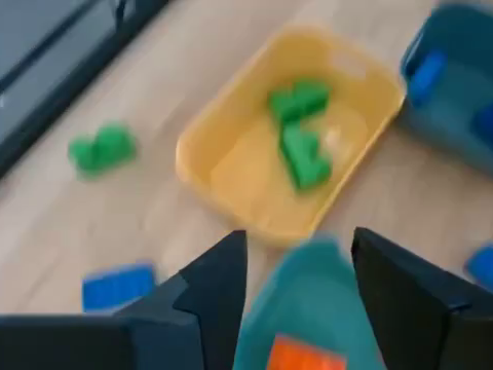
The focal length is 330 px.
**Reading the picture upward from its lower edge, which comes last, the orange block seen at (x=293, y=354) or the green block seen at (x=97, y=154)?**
the green block

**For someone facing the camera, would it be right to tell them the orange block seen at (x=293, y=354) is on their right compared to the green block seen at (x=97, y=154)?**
no

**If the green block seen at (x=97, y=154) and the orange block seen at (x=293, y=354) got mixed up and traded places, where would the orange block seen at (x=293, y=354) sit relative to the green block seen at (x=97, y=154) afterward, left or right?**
left

